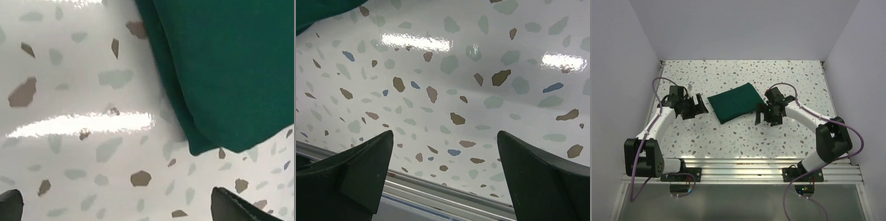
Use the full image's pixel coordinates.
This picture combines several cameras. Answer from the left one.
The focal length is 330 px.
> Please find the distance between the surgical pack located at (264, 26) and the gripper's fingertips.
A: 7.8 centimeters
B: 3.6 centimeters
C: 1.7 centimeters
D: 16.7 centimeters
D
